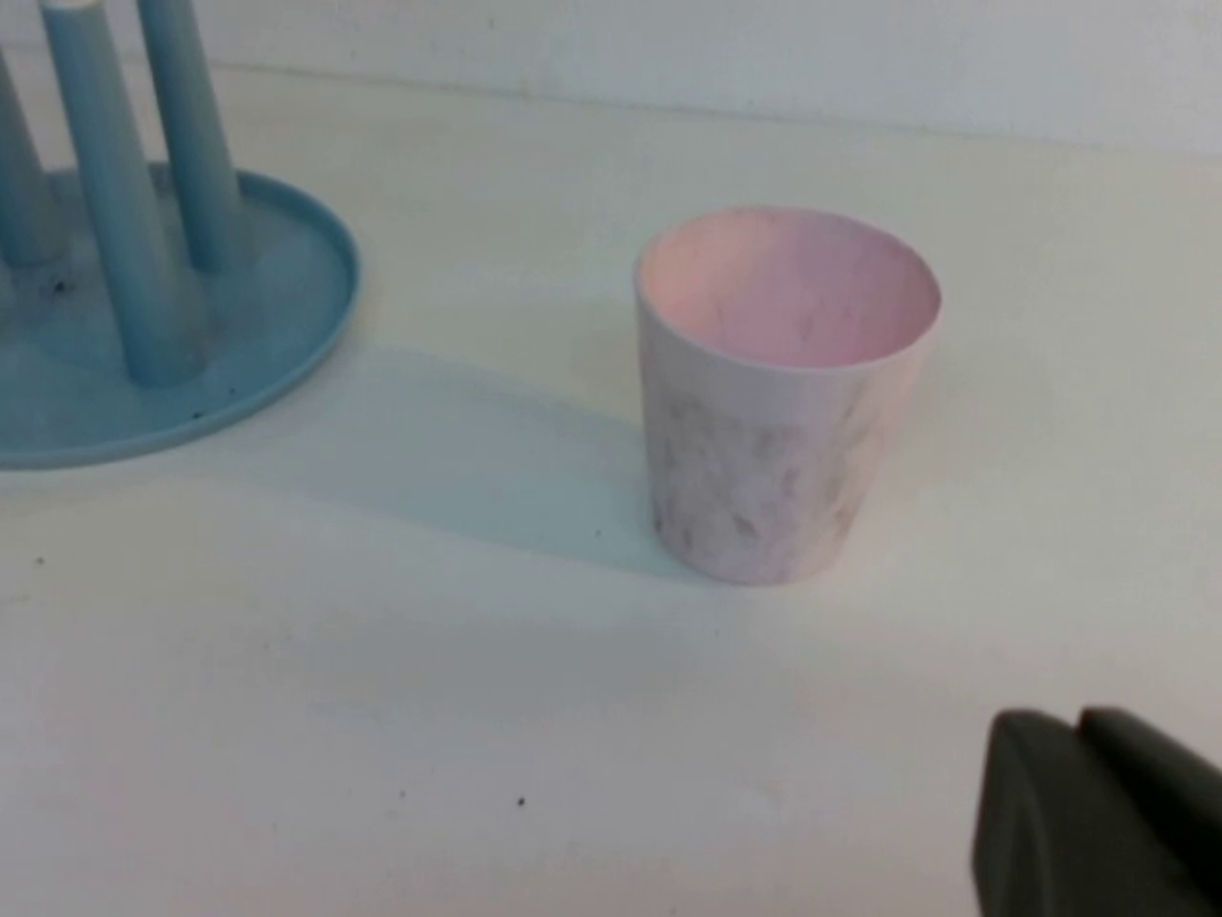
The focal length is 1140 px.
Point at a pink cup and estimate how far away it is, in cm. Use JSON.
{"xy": [783, 390], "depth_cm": 28.0}
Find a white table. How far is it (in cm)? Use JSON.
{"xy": [478, 726], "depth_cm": 30.1}
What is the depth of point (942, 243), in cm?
49.1
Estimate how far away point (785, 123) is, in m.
0.572
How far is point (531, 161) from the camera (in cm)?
54.1
